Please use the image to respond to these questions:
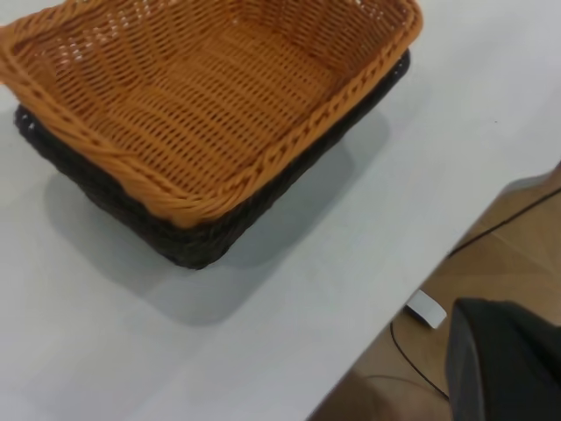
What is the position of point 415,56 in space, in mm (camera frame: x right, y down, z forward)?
(154, -193, 648)

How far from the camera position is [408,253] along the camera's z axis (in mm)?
493

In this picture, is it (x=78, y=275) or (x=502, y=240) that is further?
(x=502, y=240)

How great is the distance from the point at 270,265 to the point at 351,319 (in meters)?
0.085

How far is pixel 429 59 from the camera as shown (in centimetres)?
64.8

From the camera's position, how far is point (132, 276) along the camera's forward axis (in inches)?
18.11

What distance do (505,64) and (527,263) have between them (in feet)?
2.499

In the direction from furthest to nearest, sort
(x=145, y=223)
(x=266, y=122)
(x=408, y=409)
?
(x=408, y=409), (x=266, y=122), (x=145, y=223)

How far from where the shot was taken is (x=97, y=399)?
39.9 centimetres

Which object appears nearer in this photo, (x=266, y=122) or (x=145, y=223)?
(x=145, y=223)

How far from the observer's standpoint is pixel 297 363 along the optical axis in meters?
0.427

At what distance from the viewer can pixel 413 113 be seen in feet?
1.957

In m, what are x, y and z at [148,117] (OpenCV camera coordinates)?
(-0.130, -0.095, 0.508)

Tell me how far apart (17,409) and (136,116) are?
0.267 m

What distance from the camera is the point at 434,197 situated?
532 millimetres

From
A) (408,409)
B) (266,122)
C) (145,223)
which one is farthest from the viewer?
(408,409)

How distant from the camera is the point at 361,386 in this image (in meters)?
1.092

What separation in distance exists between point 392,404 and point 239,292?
73.9cm

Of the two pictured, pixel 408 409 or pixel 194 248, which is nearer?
pixel 194 248

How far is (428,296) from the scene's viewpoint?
1184 mm

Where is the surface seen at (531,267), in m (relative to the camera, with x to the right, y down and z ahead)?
(0.579, 0.120, 1.280)

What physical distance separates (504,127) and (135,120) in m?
0.388

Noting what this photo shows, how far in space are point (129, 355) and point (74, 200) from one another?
0.537ft
